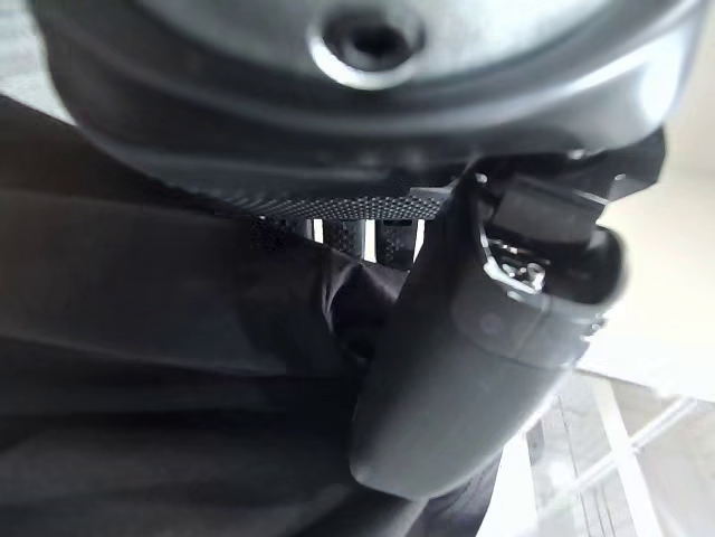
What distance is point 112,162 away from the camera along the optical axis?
107 mm

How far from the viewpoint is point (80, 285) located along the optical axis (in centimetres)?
9.5

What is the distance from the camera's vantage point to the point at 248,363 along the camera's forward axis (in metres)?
0.09

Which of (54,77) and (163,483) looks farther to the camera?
(163,483)

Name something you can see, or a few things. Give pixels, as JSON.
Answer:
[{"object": "black cloth", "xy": [144, 337]}]

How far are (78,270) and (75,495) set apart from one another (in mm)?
59

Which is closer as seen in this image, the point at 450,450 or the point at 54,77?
the point at 54,77

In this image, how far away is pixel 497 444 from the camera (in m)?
0.07

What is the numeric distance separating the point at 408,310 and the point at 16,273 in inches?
4.40

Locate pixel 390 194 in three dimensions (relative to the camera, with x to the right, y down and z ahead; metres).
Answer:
(0.003, -0.018, 0.070)

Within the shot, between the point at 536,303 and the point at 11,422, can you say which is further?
the point at 11,422

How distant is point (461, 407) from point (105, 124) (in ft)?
0.24

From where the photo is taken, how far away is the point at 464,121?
4.7 centimetres

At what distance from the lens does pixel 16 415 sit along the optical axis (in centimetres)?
8.7

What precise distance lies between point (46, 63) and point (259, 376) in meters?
0.07

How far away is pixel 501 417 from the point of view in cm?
6.3

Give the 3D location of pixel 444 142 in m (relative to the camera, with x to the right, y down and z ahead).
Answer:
(0.010, -0.021, 0.050)

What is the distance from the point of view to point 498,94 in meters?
0.04
